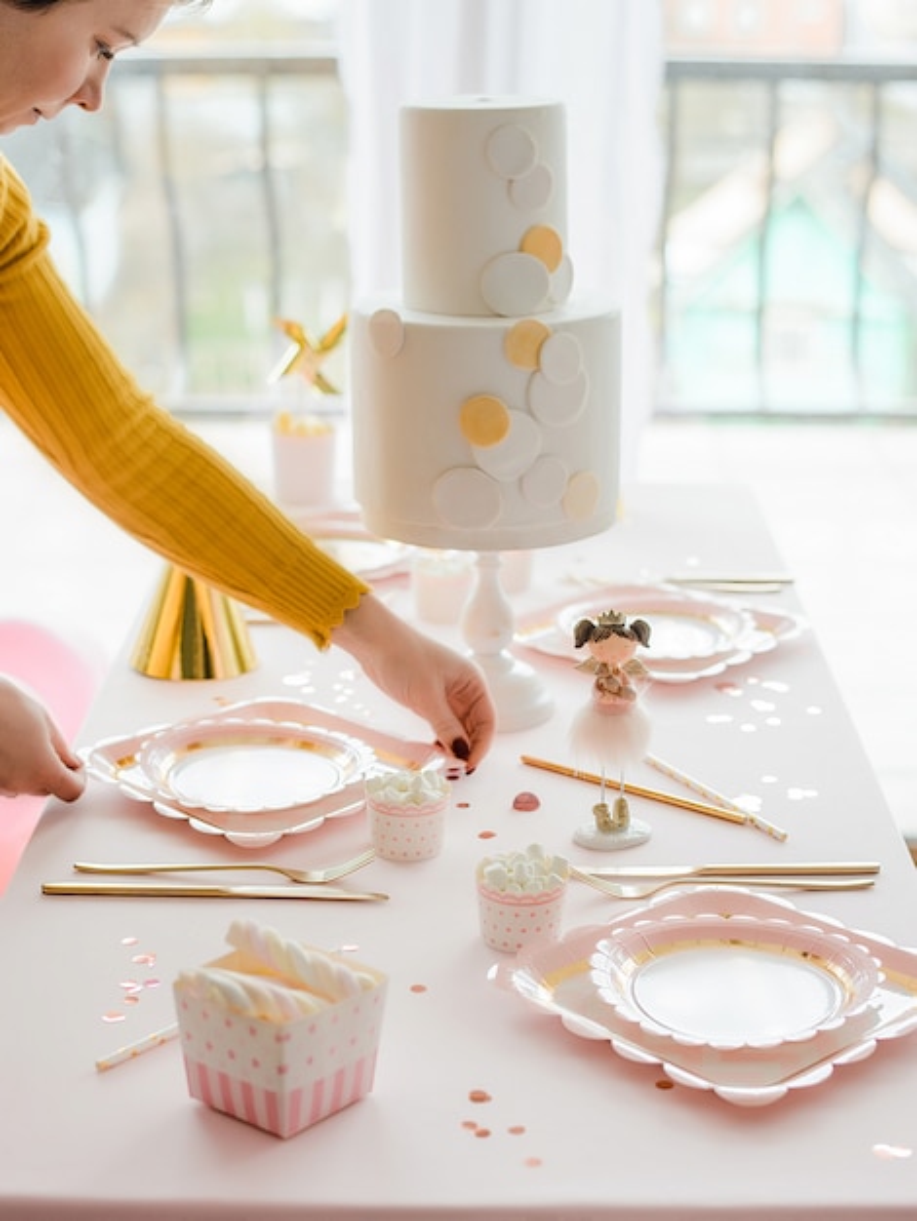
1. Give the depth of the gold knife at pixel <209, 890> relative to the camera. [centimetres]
176.4
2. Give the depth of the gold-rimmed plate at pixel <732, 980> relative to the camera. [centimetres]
165.2
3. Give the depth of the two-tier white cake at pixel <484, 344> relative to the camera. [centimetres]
197.0
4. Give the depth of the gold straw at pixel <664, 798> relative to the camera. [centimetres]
189.3
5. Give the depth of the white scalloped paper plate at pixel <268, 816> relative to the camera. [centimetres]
187.3
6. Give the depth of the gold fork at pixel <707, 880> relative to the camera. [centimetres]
177.6
